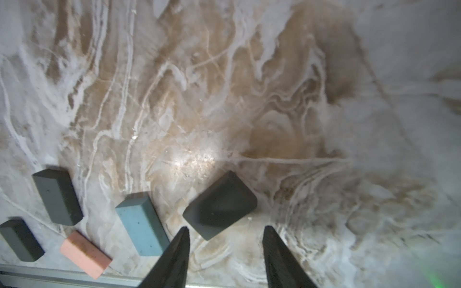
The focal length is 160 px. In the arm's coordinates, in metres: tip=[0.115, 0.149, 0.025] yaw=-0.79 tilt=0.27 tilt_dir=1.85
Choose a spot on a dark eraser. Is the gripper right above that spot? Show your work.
Dark eraser: pixel (220, 204)
Going straight down, the gripper lands at: (231, 225)
Error right in the picture ≈ -0.007 m
Error up in the picture ≈ 0.014 m
Picture right, in the arm's axes = (cos(yaw), sin(yaw)) = (cos(-0.79), sin(-0.79)) = (0.704, -0.710)
Picture up, in the arm's axes = (-sin(yaw), cos(yaw)) = (0.710, 0.704)
Move = error right * picture right + error up * picture up = -0.007 * (0.704, -0.710) + 0.014 * (0.710, 0.704) = (0.005, 0.015) m
Target = tip + move = (0.115, 0.149) + (0.005, 0.015) = (0.120, 0.164) m
Distance to move = sqrt(0.005^2 + 0.015^2) = 0.016 m
Lined up (within 0.02 m)? 0.016 < 0.02, so yes
